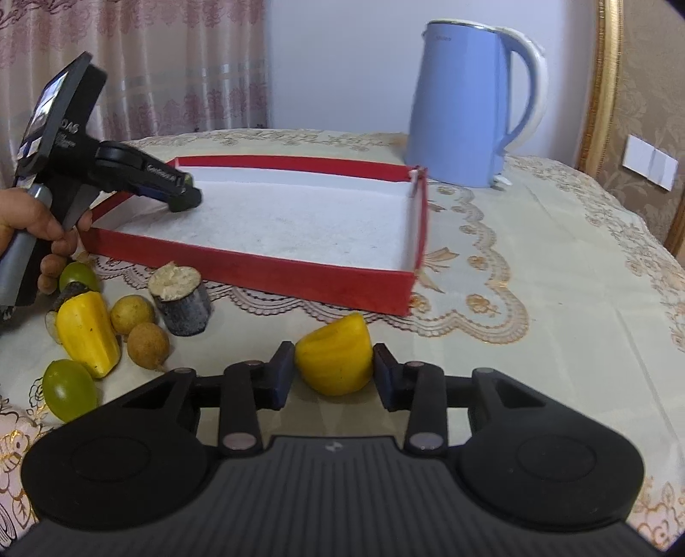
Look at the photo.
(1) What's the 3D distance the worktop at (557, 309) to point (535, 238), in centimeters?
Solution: 11.5 cm
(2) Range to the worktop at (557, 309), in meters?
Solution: 0.205 m
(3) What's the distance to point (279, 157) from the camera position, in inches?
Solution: 13.8 in
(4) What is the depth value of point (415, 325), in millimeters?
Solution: 196 mm
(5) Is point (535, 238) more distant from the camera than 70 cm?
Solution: no
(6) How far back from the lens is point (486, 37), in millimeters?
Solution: 283 mm
